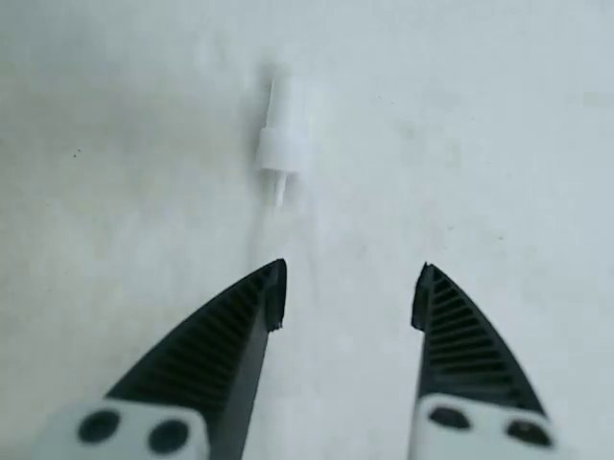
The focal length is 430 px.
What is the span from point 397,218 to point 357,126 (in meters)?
0.049

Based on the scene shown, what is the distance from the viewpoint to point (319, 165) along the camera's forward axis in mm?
206

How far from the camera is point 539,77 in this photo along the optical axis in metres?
0.203

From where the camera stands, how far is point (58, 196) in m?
0.203

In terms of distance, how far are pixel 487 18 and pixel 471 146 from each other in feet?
0.186

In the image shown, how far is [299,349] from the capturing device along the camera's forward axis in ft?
0.740

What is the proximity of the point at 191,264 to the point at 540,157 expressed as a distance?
17.8 centimetres

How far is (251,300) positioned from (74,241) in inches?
5.21

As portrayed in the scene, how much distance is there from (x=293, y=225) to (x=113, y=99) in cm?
9.9

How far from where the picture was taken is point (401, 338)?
0.744ft

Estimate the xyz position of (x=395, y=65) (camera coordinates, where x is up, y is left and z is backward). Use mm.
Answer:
(76, -37, -199)

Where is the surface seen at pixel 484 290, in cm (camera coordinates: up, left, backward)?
(-3.1, -8.8, -22.3)

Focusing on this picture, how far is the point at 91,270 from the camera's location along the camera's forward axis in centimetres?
21.1

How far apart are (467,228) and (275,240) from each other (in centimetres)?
9.6

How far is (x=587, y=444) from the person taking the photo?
0.246 m

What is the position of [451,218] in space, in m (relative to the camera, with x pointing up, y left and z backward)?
(0.006, -0.068, -0.215)

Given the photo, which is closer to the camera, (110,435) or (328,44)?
(110,435)

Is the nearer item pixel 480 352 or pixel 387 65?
pixel 480 352

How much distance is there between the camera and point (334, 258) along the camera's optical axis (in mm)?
217

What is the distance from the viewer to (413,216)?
8.42 inches
